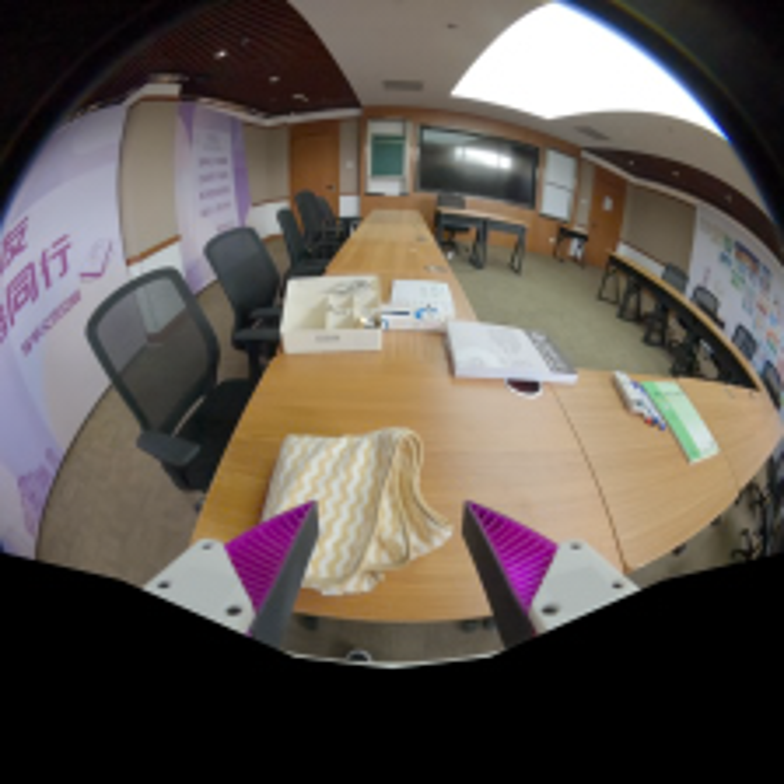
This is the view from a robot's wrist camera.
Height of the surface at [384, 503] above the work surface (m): 0.053
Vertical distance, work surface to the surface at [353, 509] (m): 0.046
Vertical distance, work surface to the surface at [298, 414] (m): 0.000
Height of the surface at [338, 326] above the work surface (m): 0.047
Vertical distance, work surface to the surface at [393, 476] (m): 0.059
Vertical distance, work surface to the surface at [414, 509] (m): 0.048
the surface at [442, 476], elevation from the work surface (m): 0.000
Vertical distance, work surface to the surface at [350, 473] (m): 0.057
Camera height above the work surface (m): 0.354
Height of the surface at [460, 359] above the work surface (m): 0.026
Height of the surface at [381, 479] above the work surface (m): 0.061
